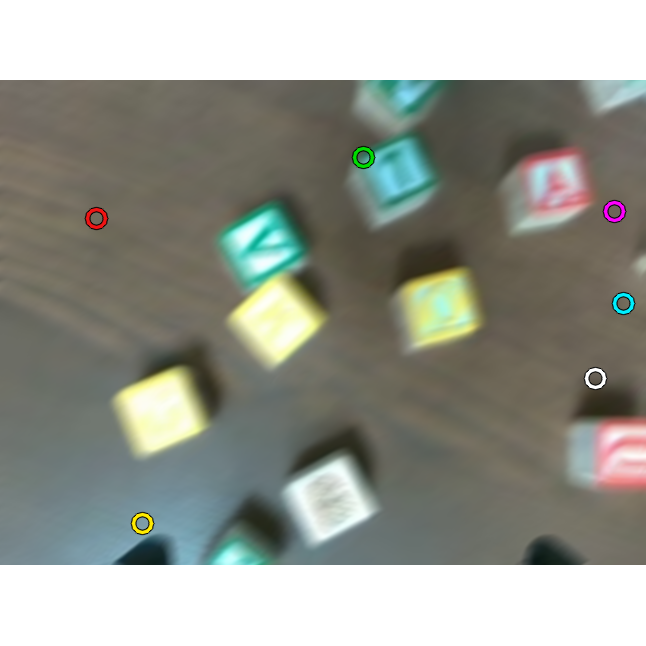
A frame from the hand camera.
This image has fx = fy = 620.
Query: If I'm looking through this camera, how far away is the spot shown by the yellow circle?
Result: around 0.297 meters
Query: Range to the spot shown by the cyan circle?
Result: around 0.323 meters
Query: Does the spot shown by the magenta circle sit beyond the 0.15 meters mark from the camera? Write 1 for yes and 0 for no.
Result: 1
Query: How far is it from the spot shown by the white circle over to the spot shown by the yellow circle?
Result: around 0.239 meters
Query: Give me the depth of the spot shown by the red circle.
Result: around 0.314 meters
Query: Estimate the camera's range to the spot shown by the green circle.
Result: around 0.295 meters
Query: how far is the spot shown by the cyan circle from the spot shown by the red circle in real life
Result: around 0.274 meters
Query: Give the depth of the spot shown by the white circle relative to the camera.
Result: around 0.317 meters
